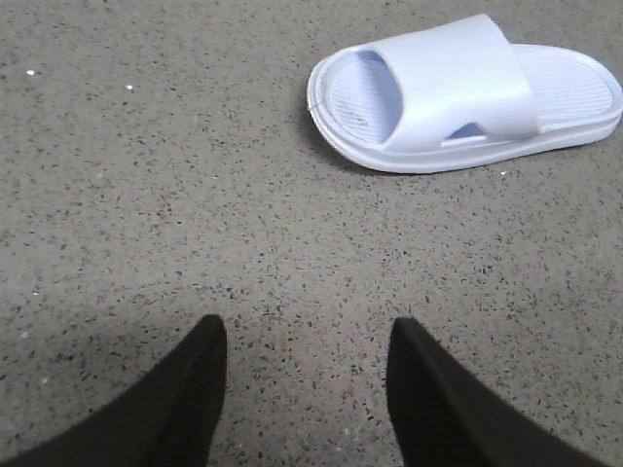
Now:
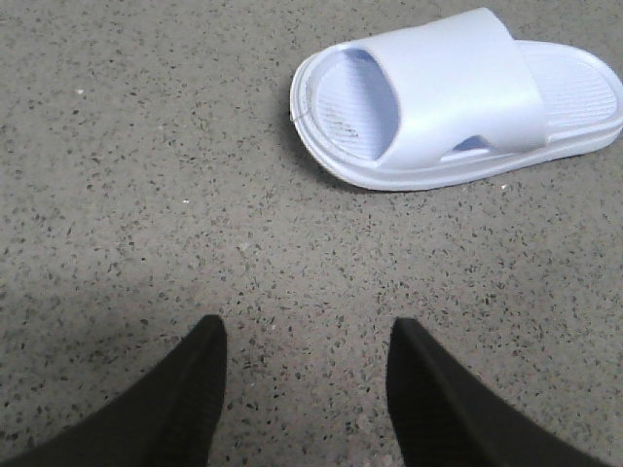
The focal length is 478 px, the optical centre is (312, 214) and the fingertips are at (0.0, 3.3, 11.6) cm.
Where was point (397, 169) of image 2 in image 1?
[401, 152]
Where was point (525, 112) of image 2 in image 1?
[517, 102]
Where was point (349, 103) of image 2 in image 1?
[360, 97]
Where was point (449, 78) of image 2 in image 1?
[448, 73]
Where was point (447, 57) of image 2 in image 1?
[447, 56]
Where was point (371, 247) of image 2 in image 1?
[378, 221]
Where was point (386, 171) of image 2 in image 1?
[392, 153]
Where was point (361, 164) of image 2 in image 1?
[368, 146]
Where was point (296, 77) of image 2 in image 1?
[313, 74]
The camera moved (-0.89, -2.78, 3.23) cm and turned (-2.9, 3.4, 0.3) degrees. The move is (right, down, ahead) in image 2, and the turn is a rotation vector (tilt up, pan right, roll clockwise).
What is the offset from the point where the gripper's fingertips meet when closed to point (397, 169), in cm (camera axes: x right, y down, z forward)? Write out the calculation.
Same point in image 1: (401, 152)
Lens distortion: small
With the camera's turn undone = (401, 152) rotated by (2.9, -3.4, -0.3) degrees = (372, 128)
Parallax in y = 128 − 169 = -41 px
Pixels from centre = 128 − 214 = -86 px
Depth = (focal length × move down − pixels from centre × move ahead) ÷ parallax = (478 × (-2.78) − (-86) × 3.23) ÷ (-41) = (-1328.84 − (-277.78)) ÷ (-41) = -1051.06 ÷ (-41) = 25.6 cm
Right of the camera = (x − centre x) × depth ÷ focal length = (397 − 312) × 25.6 ÷ 478 = 4.6 cm
Down from the camera = (y − centre y) × depth ÷ focal length = (169 − 214) × 25.6 ÷ 478 = -2.4 cm
Offset = (right, down, depth) − fingertips = (4.6, -2.4, 25.6) − (0.0, 3.3, 11.6) = (4.6, -5.7, 14.0) cm
Would the fingertips close on that exact spot? no
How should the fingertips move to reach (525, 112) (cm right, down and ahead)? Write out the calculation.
Same point in image 1: (517, 102)
Lens distortion: small
With the camera's turn undone = (517, 102) rotated by (2.9, -3.4, -0.3) degrees = (486, 78)
Parallax in x = 486 − 525 = -39 px
Pixels from centre = 486 − 312 = 174 px
Depth = (focal length × move right − pixels from centre × move ahead) ÷ parallax = (478 × (-0.89) − 174 × 3.23) ÷ (-39) = (-425.42 − 562.02) ÷ (-39) = -987.44 ÷ (-39) = 25.3 cm
Right of the camera ≈ 11.1 cm
Down from the camera ≈ -5.3 cm
Offset = (right, down, depth) − fingertips = (11.1, -5.3, 25.3) − (0.0, 3.3, 11.6) = (11.1, -8.6, 13.7) cm
Would the fingertips close on that exact spot? no
